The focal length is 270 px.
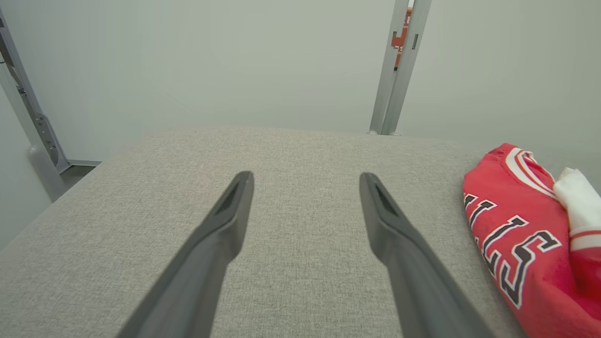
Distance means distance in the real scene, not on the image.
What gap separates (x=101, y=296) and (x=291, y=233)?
15.5cm

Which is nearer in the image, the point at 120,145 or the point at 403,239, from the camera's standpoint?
the point at 403,239

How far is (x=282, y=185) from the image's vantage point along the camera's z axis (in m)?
0.305

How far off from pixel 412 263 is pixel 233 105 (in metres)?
0.719

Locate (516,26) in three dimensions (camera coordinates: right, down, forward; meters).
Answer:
(0.512, -0.338, 0.609)

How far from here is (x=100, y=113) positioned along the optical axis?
29.00 inches

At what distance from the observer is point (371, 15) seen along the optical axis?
608mm

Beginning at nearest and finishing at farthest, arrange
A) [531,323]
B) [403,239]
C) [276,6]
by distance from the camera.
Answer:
[403,239] → [531,323] → [276,6]

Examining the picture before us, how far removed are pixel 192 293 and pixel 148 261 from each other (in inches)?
7.56

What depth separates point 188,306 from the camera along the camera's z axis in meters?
0.060

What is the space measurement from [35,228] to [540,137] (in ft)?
3.637

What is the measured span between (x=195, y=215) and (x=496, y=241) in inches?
10.64

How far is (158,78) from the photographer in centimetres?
68.5

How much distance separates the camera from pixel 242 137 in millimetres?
412

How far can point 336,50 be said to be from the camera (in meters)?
0.650

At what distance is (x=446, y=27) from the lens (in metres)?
0.618

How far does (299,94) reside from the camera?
27.88 inches

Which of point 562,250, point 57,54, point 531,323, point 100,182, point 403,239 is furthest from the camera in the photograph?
point 57,54

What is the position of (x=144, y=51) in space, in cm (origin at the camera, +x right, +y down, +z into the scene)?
(-39.2, -29.5, 65.0)

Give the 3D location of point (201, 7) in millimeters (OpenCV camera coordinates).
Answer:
(-228, -374, 600)

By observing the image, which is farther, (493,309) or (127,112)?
(127,112)

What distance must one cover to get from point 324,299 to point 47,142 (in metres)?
0.976
